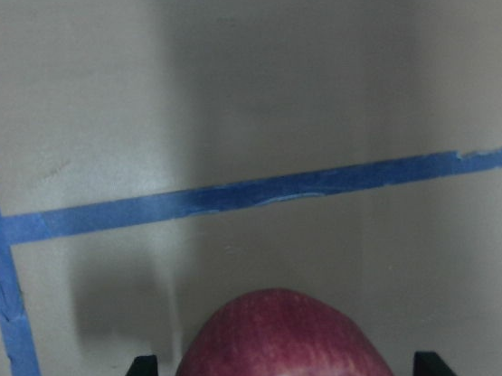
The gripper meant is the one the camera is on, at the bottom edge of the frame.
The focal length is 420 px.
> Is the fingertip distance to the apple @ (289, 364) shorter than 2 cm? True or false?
false
